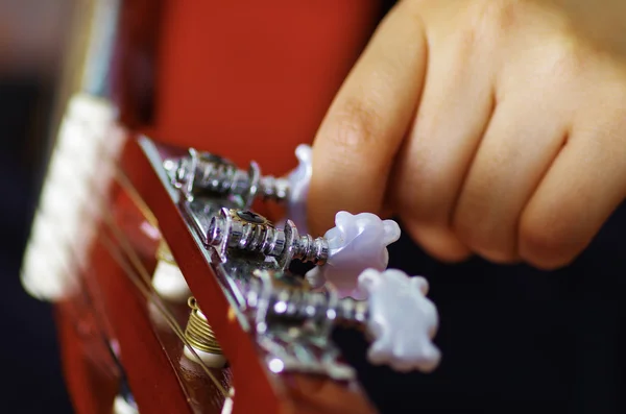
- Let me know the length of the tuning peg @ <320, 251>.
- 3.6 cm end to end.
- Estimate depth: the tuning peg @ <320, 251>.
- Depth: 21.4 cm.
